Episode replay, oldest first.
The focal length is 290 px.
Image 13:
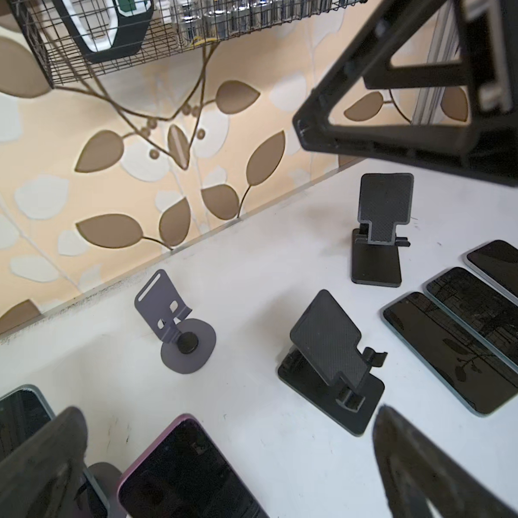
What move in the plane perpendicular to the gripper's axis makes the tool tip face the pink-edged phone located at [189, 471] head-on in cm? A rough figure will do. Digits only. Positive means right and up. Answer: (-3, -15)
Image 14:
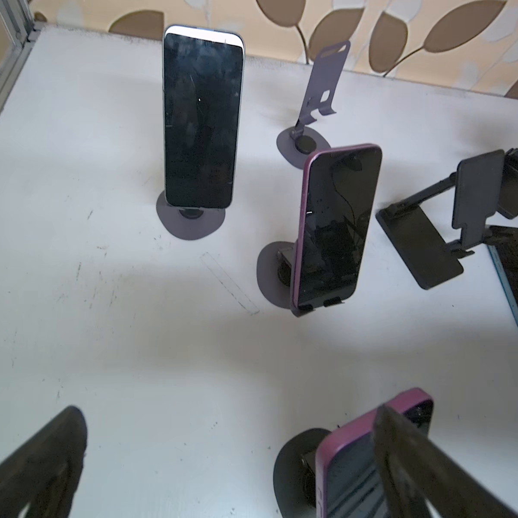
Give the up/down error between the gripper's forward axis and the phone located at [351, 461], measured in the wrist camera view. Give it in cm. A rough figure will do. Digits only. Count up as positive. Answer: -6
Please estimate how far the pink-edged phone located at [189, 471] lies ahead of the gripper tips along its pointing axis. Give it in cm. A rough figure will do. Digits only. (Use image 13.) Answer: 7
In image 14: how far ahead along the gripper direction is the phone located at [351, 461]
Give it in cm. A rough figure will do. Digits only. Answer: 2
